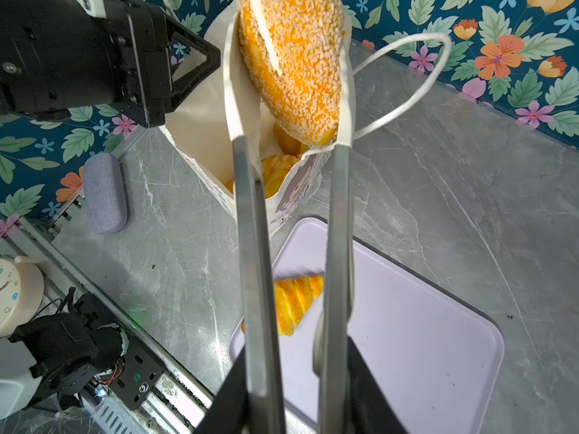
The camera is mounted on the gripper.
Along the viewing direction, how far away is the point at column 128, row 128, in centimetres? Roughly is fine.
59 centimetres.
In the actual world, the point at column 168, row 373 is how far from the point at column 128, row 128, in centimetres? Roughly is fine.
51 centimetres.
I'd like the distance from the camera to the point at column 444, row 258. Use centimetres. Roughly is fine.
43 centimetres.
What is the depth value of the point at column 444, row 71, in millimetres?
513 millimetres.
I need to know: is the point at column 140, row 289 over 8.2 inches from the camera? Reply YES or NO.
YES.
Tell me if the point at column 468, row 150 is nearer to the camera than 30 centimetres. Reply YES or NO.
NO.
